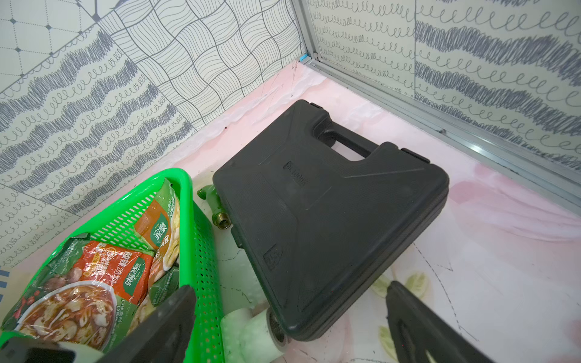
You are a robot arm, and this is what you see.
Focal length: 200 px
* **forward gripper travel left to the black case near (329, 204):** 10.4 cm
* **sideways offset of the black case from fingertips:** Right 4.0 cm
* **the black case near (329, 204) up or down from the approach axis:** Down
